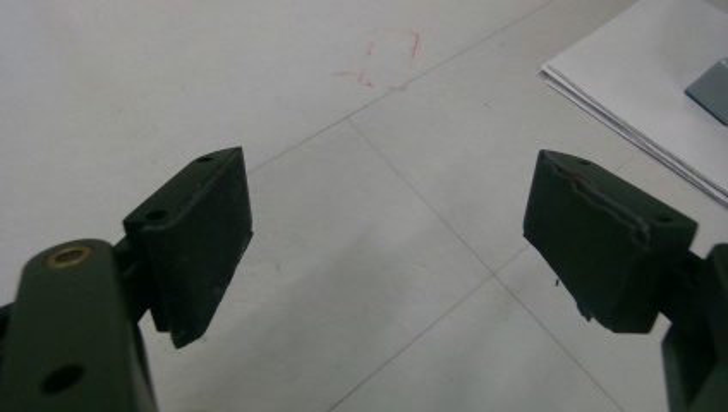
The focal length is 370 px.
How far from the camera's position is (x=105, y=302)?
5.8cm

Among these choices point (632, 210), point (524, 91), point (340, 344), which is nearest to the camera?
point (632, 210)

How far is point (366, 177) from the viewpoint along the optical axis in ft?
0.51

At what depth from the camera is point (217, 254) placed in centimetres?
8.6

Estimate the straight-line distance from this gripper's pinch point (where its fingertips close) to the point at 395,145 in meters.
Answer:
0.06

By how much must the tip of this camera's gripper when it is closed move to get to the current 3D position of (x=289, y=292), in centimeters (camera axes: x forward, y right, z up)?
(2.4, -3.1, -3.5)

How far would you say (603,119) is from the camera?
0.548 feet

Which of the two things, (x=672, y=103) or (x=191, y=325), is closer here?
(x=191, y=325)

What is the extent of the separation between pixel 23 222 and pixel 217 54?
112mm

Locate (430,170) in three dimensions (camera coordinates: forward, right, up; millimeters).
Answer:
(156, 28, 15)

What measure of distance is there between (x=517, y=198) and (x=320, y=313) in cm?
8.9

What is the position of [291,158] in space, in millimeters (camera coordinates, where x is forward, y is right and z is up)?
(159, -31, 20)

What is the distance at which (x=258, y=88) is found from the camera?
0.584ft

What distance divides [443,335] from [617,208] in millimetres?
72

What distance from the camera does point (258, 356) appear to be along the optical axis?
12.2cm

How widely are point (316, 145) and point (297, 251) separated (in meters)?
0.05

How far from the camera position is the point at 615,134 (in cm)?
16.4

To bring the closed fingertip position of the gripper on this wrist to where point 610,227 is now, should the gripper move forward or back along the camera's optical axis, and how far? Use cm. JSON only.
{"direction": "back", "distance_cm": 3.5}

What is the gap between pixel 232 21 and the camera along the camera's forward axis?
0.20m

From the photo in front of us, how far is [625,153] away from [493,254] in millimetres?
79

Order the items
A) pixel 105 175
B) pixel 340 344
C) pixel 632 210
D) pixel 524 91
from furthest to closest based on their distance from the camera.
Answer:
pixel 524 91, pixel 105 175, pixel 340 344, pixel 632 210

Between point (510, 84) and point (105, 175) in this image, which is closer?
point (105, 175)

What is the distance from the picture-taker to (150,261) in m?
0.07

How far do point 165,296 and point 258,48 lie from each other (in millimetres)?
155

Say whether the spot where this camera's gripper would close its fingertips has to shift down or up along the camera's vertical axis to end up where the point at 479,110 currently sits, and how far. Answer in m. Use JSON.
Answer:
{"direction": "up", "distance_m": 0.039}

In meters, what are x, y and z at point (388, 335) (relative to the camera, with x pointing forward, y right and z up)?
(0.125, 0.008, -0.043)
